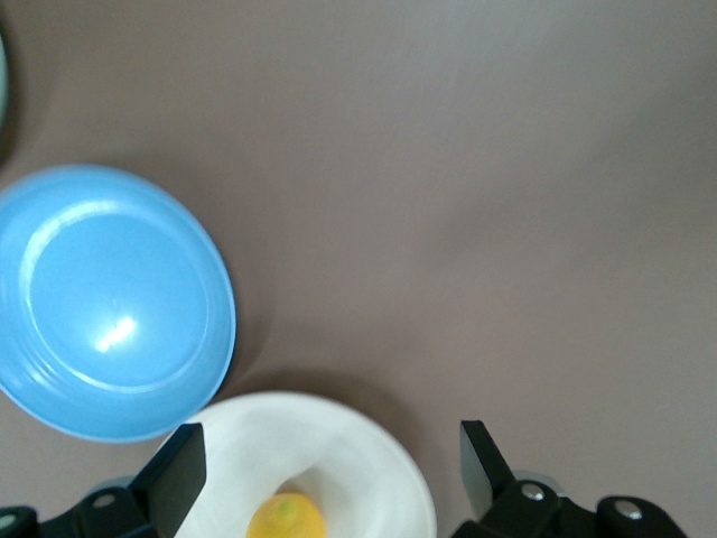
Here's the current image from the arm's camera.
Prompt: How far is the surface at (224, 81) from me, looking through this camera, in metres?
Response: 0.291 metres.

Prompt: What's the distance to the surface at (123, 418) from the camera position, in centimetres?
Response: 31.0 centimetres.

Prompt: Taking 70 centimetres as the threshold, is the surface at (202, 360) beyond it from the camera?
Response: Nope.

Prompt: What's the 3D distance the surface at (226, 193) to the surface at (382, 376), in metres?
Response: 0.175 metres.

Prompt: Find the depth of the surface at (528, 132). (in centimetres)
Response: 28.8 centimetres.

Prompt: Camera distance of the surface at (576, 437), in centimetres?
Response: 32.7 centimetres.

